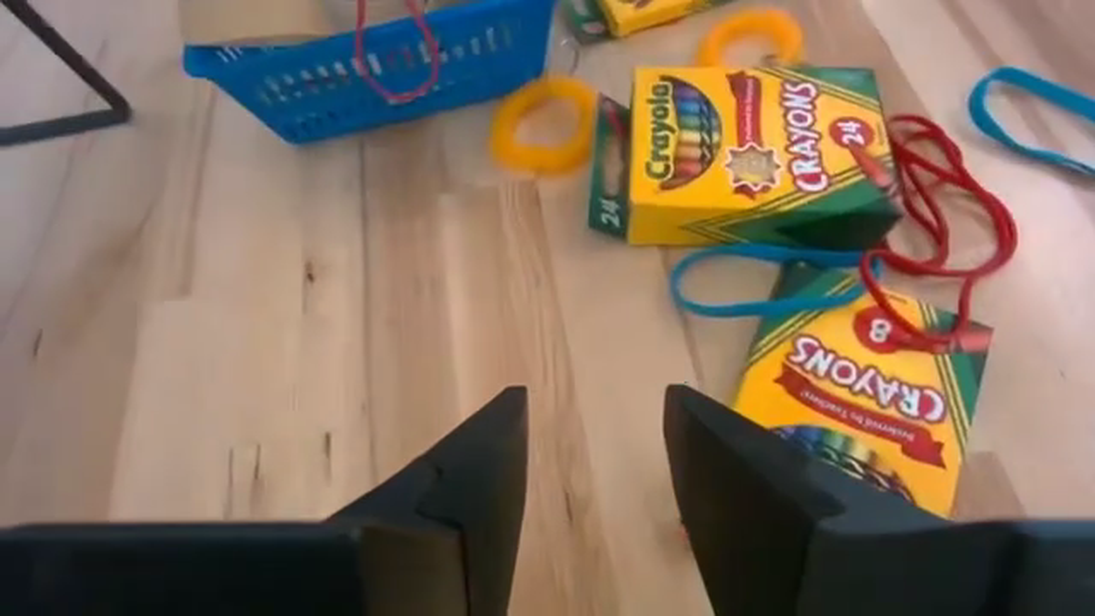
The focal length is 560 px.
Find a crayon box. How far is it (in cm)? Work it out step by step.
Pixel: (758, 146)
Edges: (630, 153), (892, 160)
Size in the image = sqrt((892 - 630)**2 + (160 - 153)**2) = 262 px
Physical size ~ 9.8 cm
Distance = focal length * physical size / size in the image = 560 * 9.8 / 262 = 20.9 cm
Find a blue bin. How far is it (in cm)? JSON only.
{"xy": [298, 86], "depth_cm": 22.6}
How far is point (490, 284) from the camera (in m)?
0.23
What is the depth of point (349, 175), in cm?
25.9
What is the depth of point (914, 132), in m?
0.24
